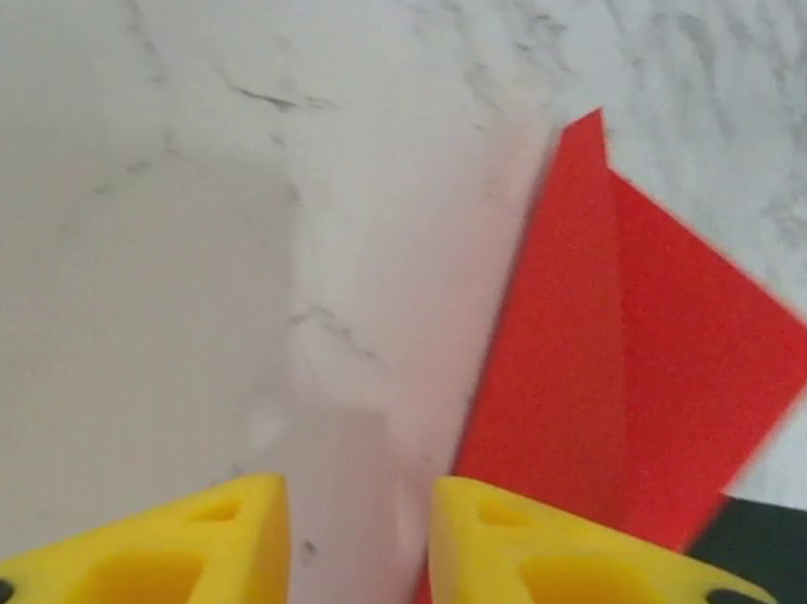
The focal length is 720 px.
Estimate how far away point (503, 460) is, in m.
0.16
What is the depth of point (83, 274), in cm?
10.4
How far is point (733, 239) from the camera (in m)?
0.30
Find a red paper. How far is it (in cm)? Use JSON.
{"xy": [641, 365], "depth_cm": 16.5}
